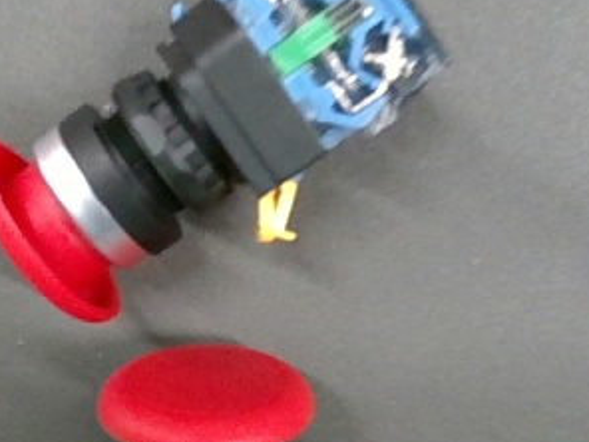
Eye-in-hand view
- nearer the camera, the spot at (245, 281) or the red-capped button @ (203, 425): the red-capped button @ (203, 425)
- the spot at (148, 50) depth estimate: 15 cm
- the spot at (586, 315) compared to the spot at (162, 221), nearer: the spot at (162, 221)
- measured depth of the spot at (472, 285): 16 cm
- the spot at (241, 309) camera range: 16 cm
